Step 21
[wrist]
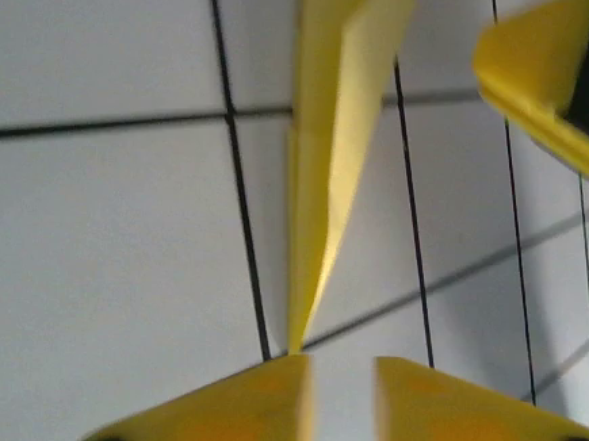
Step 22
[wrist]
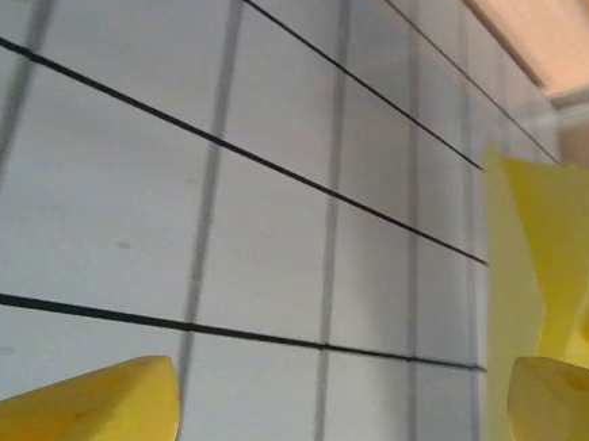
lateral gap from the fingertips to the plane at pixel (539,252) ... Right by 9 cm.
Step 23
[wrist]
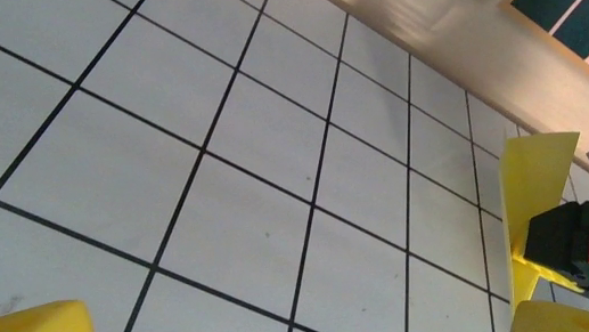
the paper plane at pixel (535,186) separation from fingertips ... 35 cm.
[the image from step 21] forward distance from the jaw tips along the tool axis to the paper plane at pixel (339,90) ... 16 cm.
